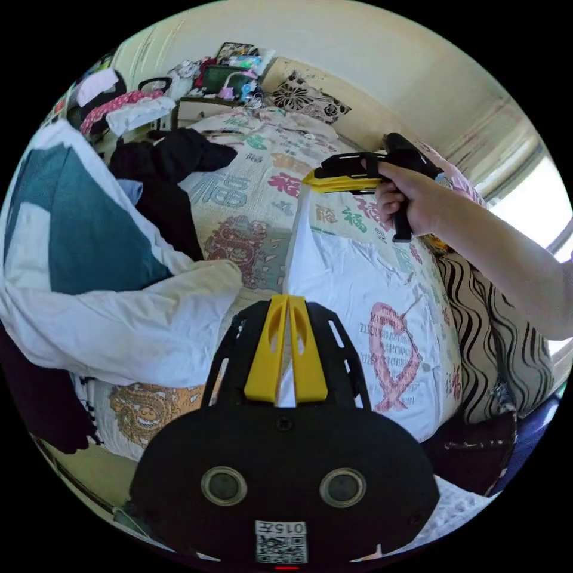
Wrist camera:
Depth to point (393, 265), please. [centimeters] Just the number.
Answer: 49.5
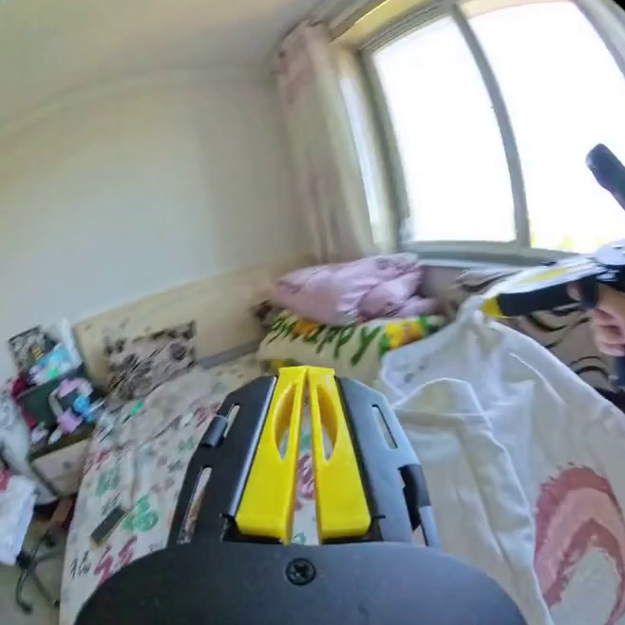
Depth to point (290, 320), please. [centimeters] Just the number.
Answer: 149.3
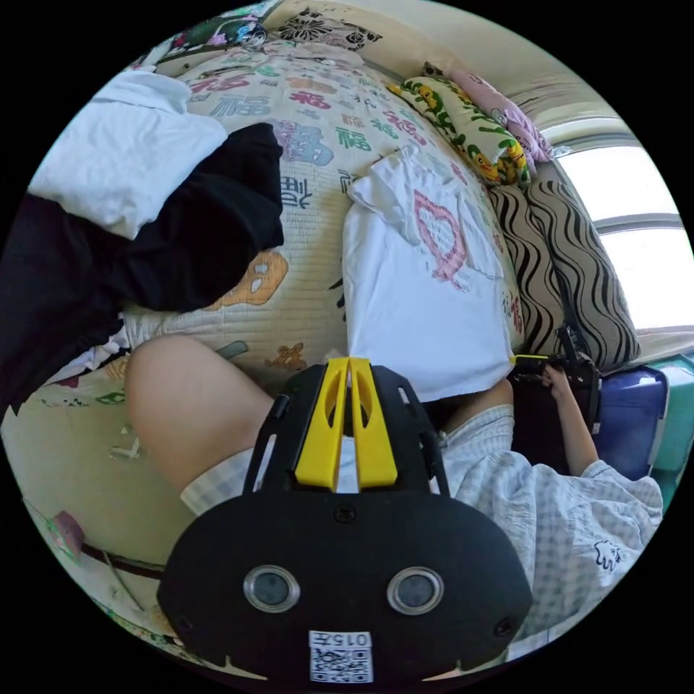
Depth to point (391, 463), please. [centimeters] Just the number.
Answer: 6.4
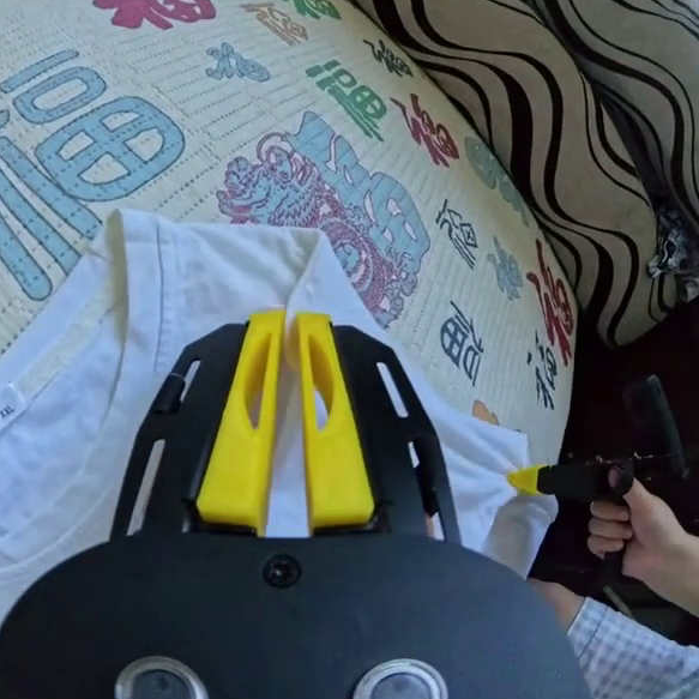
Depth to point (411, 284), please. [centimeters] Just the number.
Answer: 26.9
